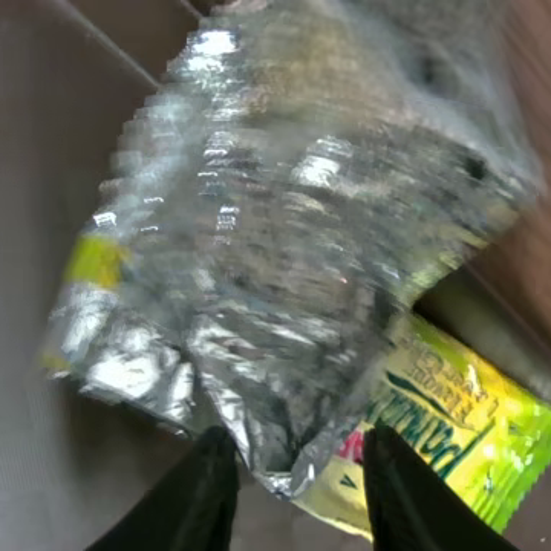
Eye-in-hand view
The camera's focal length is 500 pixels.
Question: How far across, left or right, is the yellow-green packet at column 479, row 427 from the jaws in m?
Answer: Right 0.047 metres

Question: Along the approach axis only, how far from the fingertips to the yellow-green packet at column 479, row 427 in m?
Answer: 0.023 metres

